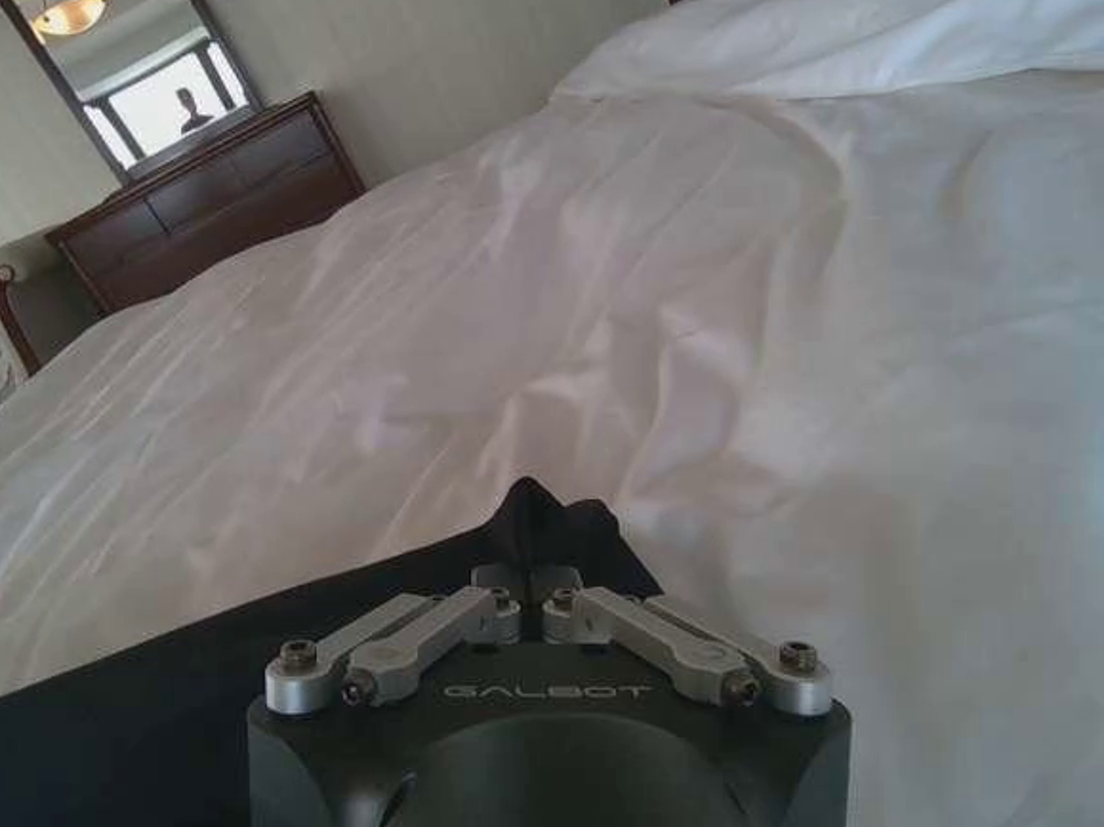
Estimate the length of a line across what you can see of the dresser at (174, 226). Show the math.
Real size ≈ 112.3 cm
Opposite edges: (78, 276), (337, 142)
Size in pixels = √((337 − 78)² + (276 − 142)²) = 292 px
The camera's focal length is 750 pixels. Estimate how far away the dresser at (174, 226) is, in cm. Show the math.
Depth = focal length × real size ÷ size in pixels = 750 × 112.3 ÷ 292 = 288.4 cm
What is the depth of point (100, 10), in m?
2.908
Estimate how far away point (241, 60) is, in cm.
308.7
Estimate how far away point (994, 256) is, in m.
0.312
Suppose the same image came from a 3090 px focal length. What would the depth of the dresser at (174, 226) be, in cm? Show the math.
Depth = focal length × real size ÷ size in pixels = 3090 × 112.3 ÷ 292 = 1188.4 cm
